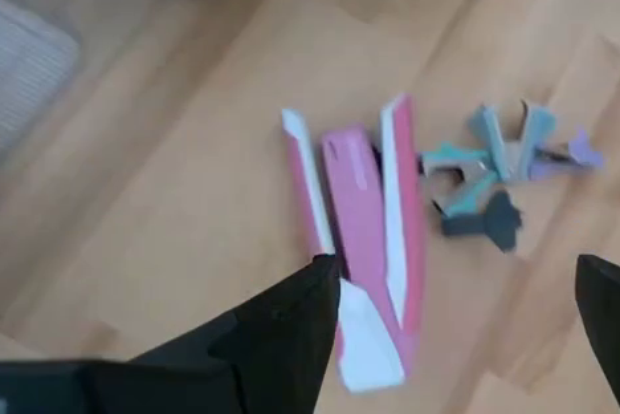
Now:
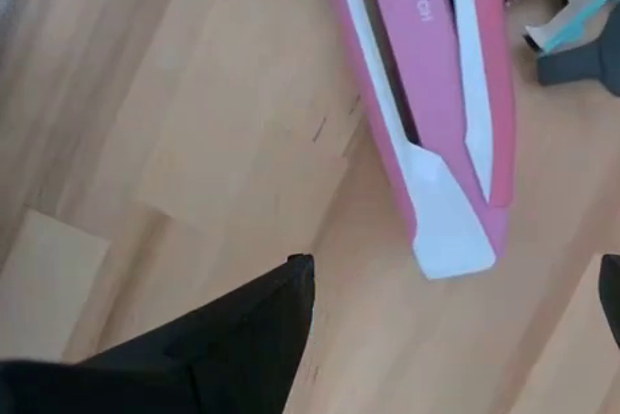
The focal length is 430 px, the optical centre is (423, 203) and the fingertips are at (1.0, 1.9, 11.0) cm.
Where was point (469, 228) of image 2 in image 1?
[385, 349]
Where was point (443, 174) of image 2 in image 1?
[367, 306]
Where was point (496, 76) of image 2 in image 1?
[411, 231]
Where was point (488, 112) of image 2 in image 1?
[403, 258]
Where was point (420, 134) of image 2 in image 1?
[352, 274]
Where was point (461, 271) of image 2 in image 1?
[377, 385]
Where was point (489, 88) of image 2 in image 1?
[405, 240]
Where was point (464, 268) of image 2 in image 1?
[379, 383]
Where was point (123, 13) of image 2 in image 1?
[111, 159]
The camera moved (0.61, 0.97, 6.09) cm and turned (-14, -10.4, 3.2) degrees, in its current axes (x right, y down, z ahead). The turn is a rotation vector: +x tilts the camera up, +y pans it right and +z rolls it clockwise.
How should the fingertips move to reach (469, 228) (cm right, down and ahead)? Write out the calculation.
Same point in image 1: (385, 349)
Lens distortion: small, but the point shifts too little to triangulate reliably
Estimated depth ≈ 18.3 cm
Right of the camera = (x - centre x) · depth / focal length = (469 - 423) · 18.3 / 430 = 2.0 cm
Down from the camera = (y - centre y) · depth / focal length = (228 - 203) · 18.3 / 430 = 1.1 cm
From the fingertips = (right, down, depth) - fingertips = (2.0, 1.1, 18.3) - (1.0, 1.9, 11.0) = (1.0, -0.8, 7.3) cm
If I closed now, would that point be between the fingertips? no
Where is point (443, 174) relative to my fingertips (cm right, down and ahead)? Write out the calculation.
Same point in image 1: (367, 306)
Lens distortion: small
Without the rotation = (367, 306) rotated by (14, 10.4, -3.2) degrees = (449, 199)
Disparity in y = 199 - 174 = 25 px
Pixels from centre = 199 - 203 = -4 px
Depth = (focal length · move down - pixels from centre · move ahead) / disparity = (430 · 0.97 - (-4) · 6.09) / 25 = (417.1 - (-24.36)) / 25 = 441.46 / 25 = 17.7 cm
Right of the camera = (x - centre x) · depth / focal length = (443 - 423) · 17.7 / 430 = 0.8 cm
Down from the camera = (y - centre y) · depth / focal length = (174 - 203) · 17.7 / 430 = -1.2 cm
From the fingertips = (right, down, depth) - fingertips = (0.8, -1.2, 17.7) - (1.0, 1.9, 11.0) = (-0.2, -3.1, 6.7) cm
If I closed now, would that point be between the fingertips? no
